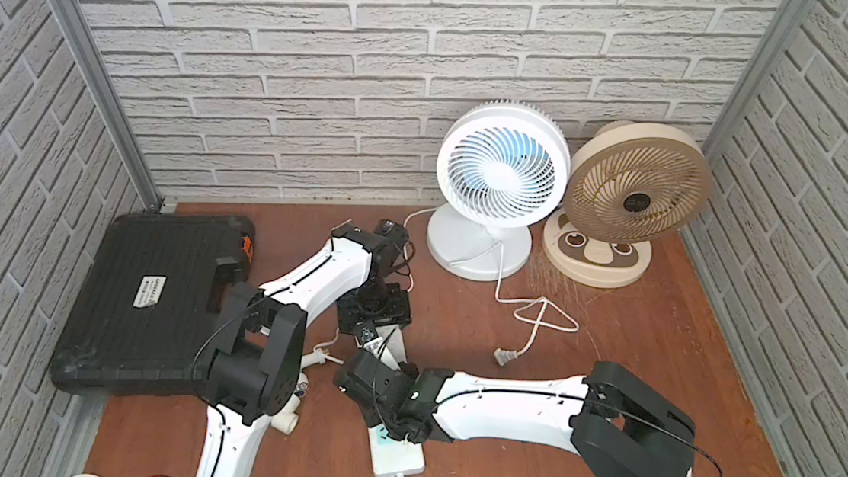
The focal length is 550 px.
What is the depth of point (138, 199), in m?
1.217
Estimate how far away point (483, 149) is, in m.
0.900
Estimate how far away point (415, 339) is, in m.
1.003
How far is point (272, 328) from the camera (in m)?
0.627
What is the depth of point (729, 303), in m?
1.105
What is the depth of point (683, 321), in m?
1.042
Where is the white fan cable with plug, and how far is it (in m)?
(539, 313), 0.926 m
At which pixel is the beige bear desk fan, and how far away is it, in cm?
(630, 185), 91.9 cm
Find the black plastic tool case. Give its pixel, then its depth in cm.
(157, 293), 98.2 cm
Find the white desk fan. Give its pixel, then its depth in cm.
(501, 168), 90.5 cm
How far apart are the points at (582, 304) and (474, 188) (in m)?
0.326
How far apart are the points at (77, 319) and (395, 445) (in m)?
0.587
